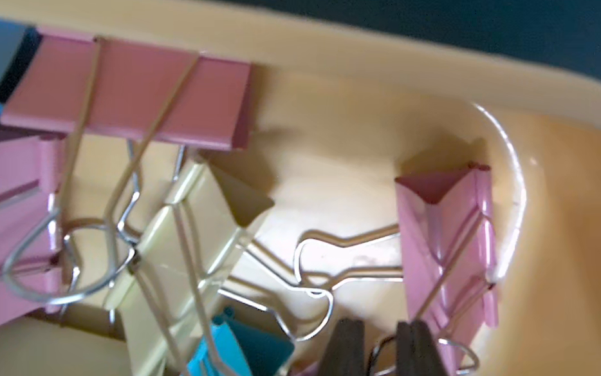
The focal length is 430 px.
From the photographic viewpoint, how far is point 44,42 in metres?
0.114

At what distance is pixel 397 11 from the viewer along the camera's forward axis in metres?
0.111

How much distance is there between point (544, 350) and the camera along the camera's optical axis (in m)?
0.123

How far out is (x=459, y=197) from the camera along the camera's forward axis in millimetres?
118

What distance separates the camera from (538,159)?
0.118m

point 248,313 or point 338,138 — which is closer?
point 338,138

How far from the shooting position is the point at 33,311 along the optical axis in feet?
0.496

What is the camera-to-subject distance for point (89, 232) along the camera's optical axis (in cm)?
14.4

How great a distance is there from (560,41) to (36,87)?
0.453ft

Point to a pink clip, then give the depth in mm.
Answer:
(449, 232), 121 mm

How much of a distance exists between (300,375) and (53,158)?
96 mm

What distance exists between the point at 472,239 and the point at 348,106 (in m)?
0.049

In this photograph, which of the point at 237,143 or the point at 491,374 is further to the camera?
the point at 491,374

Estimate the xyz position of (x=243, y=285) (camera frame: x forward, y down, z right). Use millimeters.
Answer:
(148, 27, -16)

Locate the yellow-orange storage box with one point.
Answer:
[208, 22]

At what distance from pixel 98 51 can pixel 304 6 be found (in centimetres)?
5.3

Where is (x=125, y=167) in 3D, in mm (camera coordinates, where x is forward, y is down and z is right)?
(134, -7, -49)

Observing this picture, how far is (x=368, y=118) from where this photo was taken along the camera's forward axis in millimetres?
124
